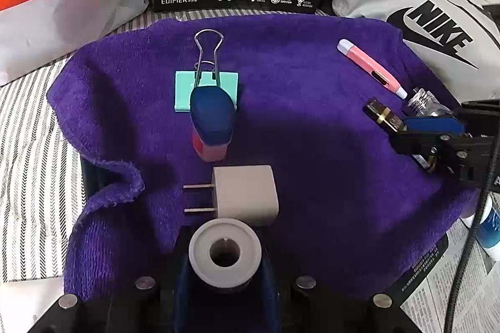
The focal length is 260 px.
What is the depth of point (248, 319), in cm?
11.0
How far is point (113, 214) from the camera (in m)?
0.100
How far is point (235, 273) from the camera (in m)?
0.092
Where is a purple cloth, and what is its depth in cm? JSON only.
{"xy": [361, 213], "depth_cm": 14.6}
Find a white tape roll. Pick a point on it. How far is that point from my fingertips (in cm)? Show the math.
Where the fingertips would meet: pixel (223, 235), depth ≈ 13.1 cm
White tape roll: pixel (224, 249), depth ≈ 10.3 cm
Forward = object depth − fingertip depth = 10.3 − 13.1 = -2.8 cm
Right of the fingertips ≈ 0.0 cm
Down from the fingertips ≈ -0.1 cm
Distance = √(forward² + right² + down²) = √((-2.8)² + 0.0² + (-0.1)²) = 2.8 cm
